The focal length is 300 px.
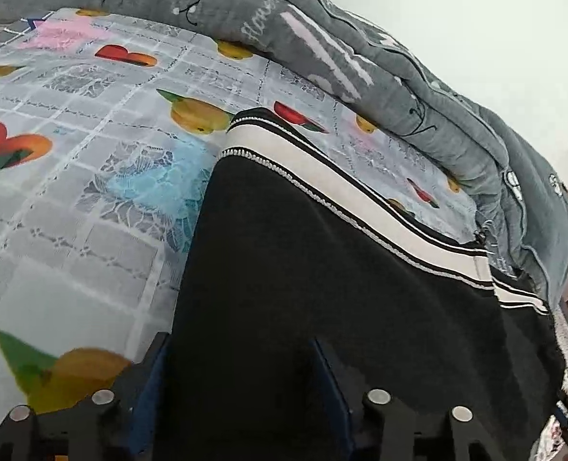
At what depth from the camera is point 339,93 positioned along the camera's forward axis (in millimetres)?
444

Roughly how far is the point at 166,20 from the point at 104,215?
421mm

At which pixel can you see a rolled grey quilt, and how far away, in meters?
(295, 26), 0.369 meters

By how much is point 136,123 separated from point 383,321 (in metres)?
0.213

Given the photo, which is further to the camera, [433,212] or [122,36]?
[433,212]

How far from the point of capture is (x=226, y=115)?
0.268 metres

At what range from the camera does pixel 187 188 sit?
176 mm

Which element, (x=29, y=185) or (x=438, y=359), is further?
(x=438, y=359)

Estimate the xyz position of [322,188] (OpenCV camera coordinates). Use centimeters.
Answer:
(2.6, -2.8, 19.4)

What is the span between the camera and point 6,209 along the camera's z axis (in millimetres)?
101

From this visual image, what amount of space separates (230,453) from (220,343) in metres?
0.041

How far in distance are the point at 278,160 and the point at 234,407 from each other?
0.147 m

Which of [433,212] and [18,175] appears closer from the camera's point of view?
[18,175]

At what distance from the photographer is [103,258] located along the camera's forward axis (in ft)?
0.387

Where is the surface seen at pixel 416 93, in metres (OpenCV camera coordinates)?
(0.242, -0.247, 0.454)

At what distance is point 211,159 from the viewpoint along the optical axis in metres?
0.208

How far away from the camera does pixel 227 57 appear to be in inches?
14.82

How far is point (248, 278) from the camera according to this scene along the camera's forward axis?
0.122 meters

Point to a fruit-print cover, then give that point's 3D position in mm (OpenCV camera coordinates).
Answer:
(6,180), at (-151, -35, 110)
